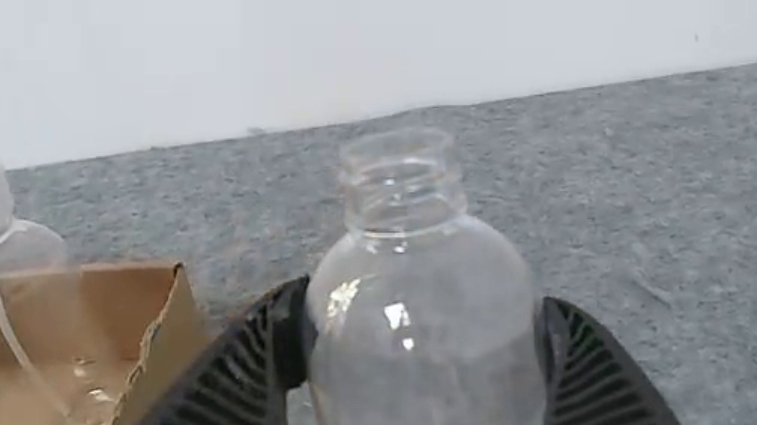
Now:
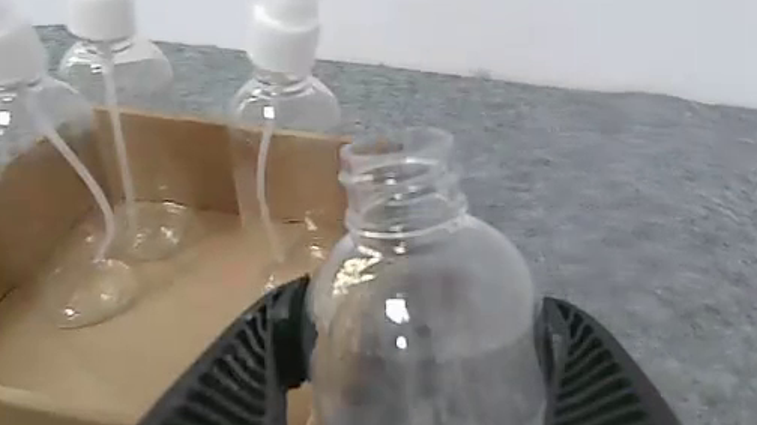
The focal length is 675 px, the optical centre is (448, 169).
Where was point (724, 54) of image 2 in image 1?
[473, 58]
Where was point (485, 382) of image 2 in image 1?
moved
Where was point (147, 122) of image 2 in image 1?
out of view
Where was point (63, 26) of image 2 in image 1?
out of view
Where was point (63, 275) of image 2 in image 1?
out of view
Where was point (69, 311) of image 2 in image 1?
out of view
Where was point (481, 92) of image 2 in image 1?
[259, 149]
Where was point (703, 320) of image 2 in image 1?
hidden
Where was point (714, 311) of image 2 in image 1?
hidden
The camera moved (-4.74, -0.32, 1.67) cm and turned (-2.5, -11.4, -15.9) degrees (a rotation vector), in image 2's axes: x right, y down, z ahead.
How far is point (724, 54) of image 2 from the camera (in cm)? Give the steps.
Match in image 1: (473, 58)
Lens distortion: small
Without the rotation = (473, 58) rotated by (2.5, 11.4, 15.9) degrees = (645, 54)
Shift in x = 645 - 724 = -79 px
Pixels from centre = 645 - 448 = 197 px
Depth = (focal length * move right - pixels from centre * move ahead) / shift = (675 * (-4.74) - 197 * 1.67) / (-79) = (-3199.5 - 328.99) / (-79) = -3528.49 / (-79) = 44.7 cm
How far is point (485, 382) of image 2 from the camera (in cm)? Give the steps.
Match in image 1: it moved, so can't triangulate
Depth ≈ 11.3 cm
